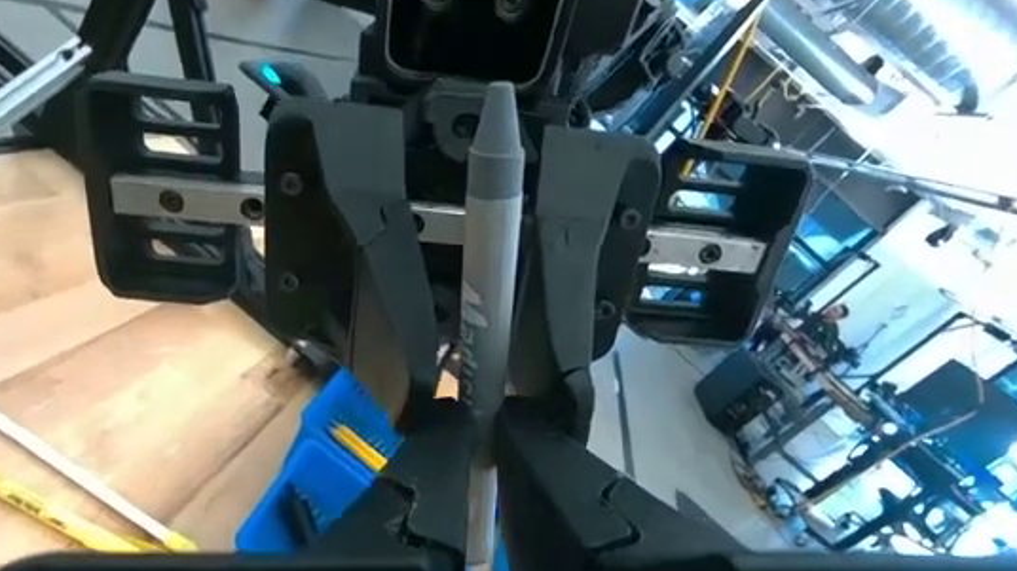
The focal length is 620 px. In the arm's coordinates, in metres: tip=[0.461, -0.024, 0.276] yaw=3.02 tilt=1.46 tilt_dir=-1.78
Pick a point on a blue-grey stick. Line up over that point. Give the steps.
Blue-grey stick: pixel (498, 154)
Going straight down, the gripper lands at: (487, 420)
Gap right in the picture ≈ -0.030 m
Gap up in the picture ≈ -0.001 m
Picture right, in the arm's axes = (cos(yaw), sin(yaw)) = (cos(3.02), sin(3.02)) = (-0.993, 0.121)
Picture up, in the arm's axes = (-sin(yaw), cos(yaw)) = (-0.121, -0.993)
Move = gap right · picture right + gap up · picture up = -0.030 · (-0.993, 0.121) + (-0.001) · (-0.121, -0.993) = (0.030, -0.003) m
Target = tip + move = (0.461, -0.024) + (0.030, -0.003) = (0.491, -0.027) m
Distance to move = √(0.030² + (-0.003)²) = 0.030 m
Already lined up (within 0.02 m)? 0.030 ≥ 0.02, so no
